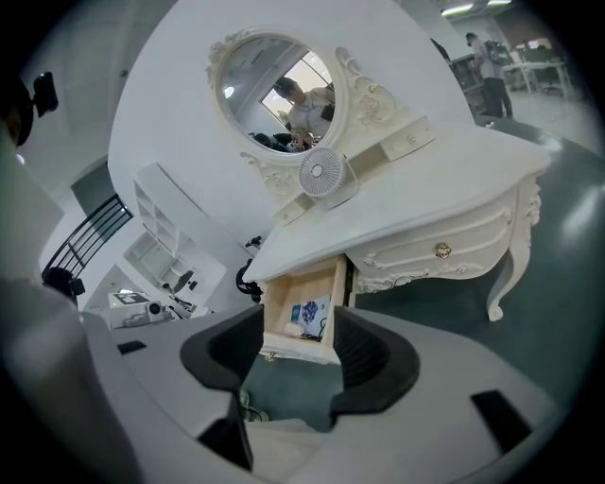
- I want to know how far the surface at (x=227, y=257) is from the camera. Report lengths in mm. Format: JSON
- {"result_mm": 1138}
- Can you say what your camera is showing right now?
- My black-tipped gripper is in front of an ornate white dressing table with an open drawer and a small fan on top.
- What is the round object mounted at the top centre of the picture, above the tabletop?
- A mirror with an ornate frame
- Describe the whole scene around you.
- A white vanity with carved decoration stands against a white wall, with a round mirror, a small white fan and an open drawer holding a few small items. A person is reflected in the mirror, and another stands in the background near some desks. The floor is dark green, and there are white shelves and a black railing off to the left.
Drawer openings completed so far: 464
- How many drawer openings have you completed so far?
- 464 drawer openings
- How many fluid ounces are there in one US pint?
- There are 16 US fluid ounces in one US pint.
